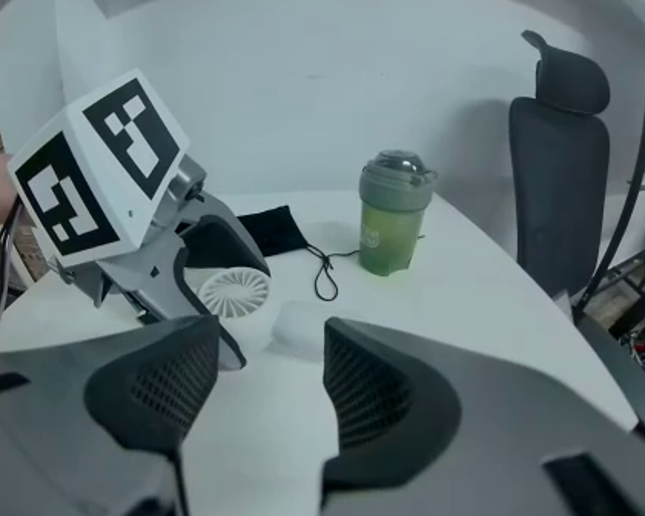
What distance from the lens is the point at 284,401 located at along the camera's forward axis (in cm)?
18.9

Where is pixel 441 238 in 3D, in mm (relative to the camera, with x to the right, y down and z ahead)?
(205, -27, 390)

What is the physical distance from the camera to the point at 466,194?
0.70 meters

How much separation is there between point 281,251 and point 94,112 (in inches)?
11.99

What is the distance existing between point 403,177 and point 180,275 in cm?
22.5

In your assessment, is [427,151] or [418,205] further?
[427,151]

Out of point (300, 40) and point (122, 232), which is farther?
point (300, 40)

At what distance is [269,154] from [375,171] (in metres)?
0.41

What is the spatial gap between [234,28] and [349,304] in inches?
25.04

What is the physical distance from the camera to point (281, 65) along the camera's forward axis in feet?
1.40

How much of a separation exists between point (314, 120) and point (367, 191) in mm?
378

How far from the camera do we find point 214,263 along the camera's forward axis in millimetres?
206

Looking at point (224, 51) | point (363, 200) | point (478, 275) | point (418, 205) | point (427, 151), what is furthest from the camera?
point (427, 151)

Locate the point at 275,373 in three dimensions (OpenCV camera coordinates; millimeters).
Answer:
(-39, 108, 208)

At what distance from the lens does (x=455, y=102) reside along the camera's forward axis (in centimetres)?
52.4

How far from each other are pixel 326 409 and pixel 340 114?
58.9 centimetres

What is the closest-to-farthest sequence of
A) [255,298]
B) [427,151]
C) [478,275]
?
[255,298], [478,275], [427,151]

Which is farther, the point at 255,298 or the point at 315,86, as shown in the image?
the point at 315,86

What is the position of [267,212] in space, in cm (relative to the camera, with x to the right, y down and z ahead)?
(-10.7, -8.8, 44.2)

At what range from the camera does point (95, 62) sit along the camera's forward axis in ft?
0.89

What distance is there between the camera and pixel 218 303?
174mm

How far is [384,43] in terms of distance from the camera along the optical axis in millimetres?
420

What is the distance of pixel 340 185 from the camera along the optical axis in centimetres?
63.2
